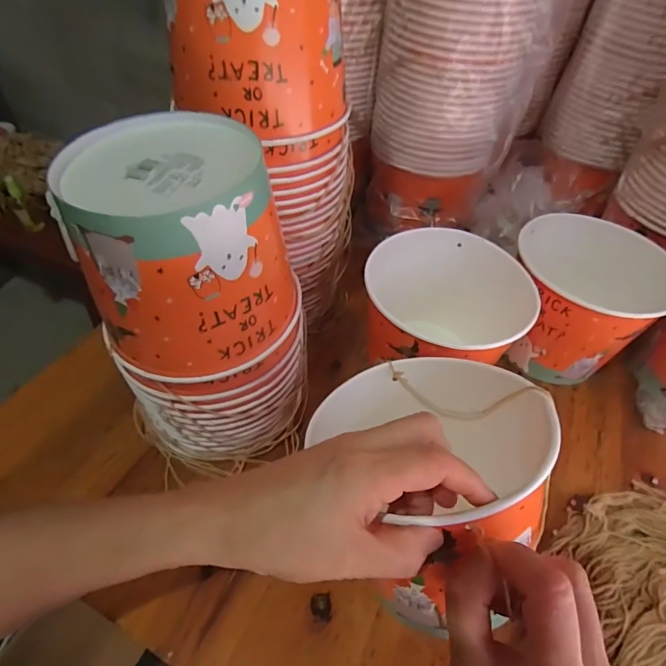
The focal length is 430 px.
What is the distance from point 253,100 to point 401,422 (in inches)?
10.81

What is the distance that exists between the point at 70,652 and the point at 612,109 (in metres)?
1.003

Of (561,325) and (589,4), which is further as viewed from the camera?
(589,4)

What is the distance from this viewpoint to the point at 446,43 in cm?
43.7

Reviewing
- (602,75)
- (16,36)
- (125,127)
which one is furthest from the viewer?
(16,36)

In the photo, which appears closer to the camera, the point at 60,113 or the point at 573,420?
the point at 573,420

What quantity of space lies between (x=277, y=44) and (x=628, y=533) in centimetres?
49.0

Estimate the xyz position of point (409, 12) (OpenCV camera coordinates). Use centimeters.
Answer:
(7.8, -33.0, 44.2)

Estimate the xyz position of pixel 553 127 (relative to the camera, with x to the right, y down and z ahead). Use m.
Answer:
(0.316, -0.295, 0.616)

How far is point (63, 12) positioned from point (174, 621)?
1.388 metres

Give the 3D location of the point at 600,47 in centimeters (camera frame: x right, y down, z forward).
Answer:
(33.3, -35.5, 53.4)

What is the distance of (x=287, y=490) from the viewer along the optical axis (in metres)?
0.206

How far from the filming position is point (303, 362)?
0.420 m

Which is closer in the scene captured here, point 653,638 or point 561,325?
point 653,638

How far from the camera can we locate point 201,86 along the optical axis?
0.342m

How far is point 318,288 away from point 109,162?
0.871 ft

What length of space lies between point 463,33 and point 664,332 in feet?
1.260

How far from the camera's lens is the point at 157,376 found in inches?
13.16

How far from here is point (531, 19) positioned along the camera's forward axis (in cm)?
42.6

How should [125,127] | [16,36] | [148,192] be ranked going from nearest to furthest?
[148,192], [125,127], [16,36]

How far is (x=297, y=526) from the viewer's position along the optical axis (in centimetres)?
20.1

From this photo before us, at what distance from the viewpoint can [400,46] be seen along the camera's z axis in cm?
46.9

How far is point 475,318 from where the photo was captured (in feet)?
1.675
